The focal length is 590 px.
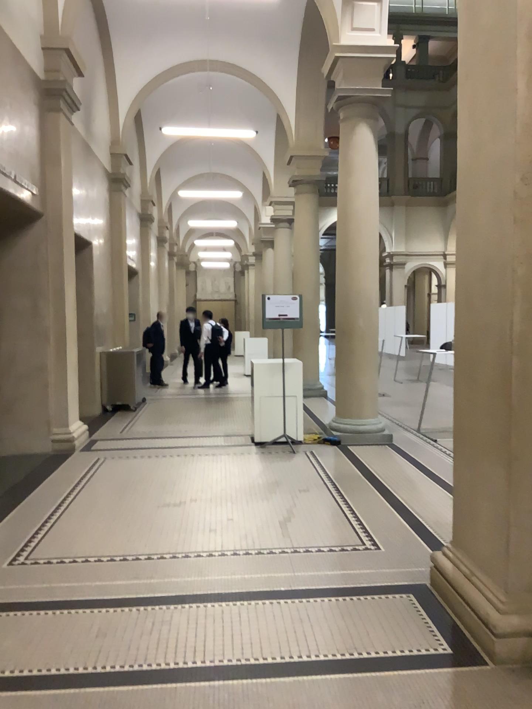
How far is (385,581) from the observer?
3.44m

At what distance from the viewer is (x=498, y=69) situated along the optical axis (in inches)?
104

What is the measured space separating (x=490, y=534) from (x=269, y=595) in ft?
4.11

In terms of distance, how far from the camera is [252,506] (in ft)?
15.2

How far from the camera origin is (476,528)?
9.41 ft

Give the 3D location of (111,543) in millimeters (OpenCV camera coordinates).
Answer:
(-1042, 1327, 4000)

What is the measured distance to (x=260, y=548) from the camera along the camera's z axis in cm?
392

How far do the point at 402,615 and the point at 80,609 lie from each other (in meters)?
1.69

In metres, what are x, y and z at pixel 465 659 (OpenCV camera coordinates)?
(0.90, 1.41, 2.66)

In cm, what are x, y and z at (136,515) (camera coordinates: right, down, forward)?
(-97, 127, 446)

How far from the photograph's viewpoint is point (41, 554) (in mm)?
3846

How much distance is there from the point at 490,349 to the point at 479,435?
0.42 meters

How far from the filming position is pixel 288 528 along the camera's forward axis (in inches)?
166

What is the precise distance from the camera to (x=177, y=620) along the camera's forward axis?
301 centimetres

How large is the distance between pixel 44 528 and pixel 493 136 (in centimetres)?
378

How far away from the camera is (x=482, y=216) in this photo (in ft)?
9.23

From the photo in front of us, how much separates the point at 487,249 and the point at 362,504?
2517mm

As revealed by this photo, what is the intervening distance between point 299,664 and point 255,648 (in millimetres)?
238
